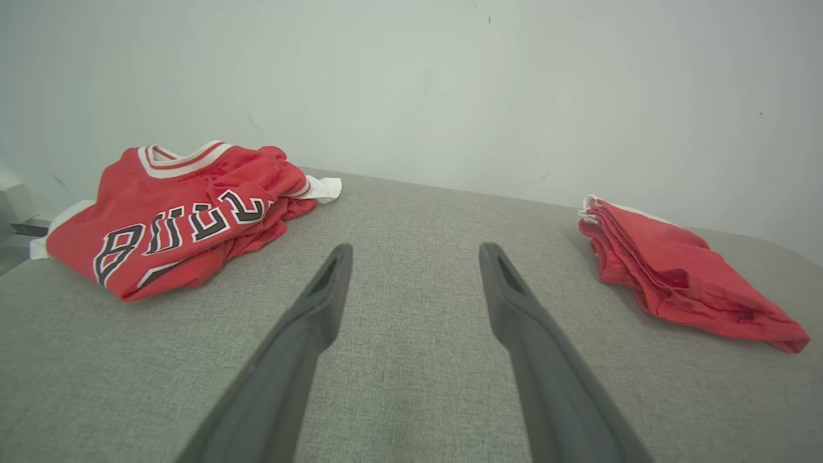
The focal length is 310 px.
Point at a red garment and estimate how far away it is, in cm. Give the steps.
Position in the image: (187, 211)
Endpoints: (75, 270), (276, 148)
Size in pixels = √((276 - 75)² + (270 - 148)²) = 235 px
True size ≈ 21.1 cm
Distance from the camera = focal length · true size / size in pixels = 310 · 21.1 / 235 = 27.8 cm
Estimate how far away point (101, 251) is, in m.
0.221
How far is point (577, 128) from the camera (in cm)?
59.3
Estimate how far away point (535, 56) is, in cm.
53.6
